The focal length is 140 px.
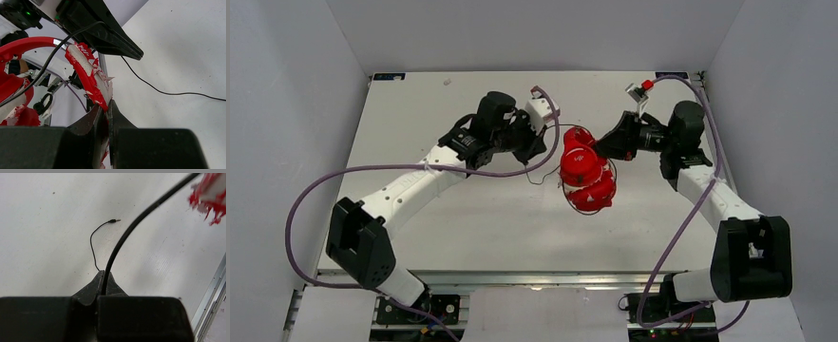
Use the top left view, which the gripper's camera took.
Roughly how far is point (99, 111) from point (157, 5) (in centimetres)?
67.4

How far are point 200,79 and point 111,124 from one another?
34.0 centimetres

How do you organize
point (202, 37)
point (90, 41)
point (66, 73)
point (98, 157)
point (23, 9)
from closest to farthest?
point (98, 157) → point (90, 41) → point (23, 9) → point (202, 37) → point (66, 73)

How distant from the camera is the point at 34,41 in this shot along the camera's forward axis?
129 mm

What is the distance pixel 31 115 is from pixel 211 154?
12.57 inches

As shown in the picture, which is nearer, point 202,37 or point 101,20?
point 101,20

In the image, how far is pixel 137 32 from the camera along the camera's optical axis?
636 mm

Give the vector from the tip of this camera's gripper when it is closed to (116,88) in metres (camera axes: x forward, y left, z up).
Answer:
(0.415, -0.019, 0.007)

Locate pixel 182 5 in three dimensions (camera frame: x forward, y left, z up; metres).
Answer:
(0.500, -0.255, 0.298)

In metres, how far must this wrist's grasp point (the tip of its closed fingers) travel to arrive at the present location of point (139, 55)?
0.106

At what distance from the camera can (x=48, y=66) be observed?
20.84 inches

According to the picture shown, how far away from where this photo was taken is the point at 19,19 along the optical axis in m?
0.262

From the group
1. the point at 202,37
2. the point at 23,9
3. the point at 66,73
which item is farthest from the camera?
the point at 66,73

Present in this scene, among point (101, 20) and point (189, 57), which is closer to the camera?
point (101, 20)

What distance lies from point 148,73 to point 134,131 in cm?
46.2

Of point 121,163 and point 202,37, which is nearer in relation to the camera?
point 121,163

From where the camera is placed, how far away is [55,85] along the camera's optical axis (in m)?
1.053

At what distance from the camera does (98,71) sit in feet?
0.377

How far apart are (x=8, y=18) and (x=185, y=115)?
438 millimetres

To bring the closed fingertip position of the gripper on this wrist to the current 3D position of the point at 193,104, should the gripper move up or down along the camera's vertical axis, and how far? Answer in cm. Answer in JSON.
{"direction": "down", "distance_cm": 2.6}

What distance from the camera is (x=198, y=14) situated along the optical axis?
0.432 metres

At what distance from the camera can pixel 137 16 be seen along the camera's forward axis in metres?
0.704

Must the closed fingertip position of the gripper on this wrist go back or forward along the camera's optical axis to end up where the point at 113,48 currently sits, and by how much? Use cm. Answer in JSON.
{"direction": "forward", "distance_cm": 7.8}

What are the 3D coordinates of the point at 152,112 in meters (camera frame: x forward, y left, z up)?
(0.396, -0.114, -0.075)

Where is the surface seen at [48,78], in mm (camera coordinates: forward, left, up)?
(1252, 587, 72)

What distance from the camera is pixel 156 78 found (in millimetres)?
443

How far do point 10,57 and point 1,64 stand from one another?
0.013 metres
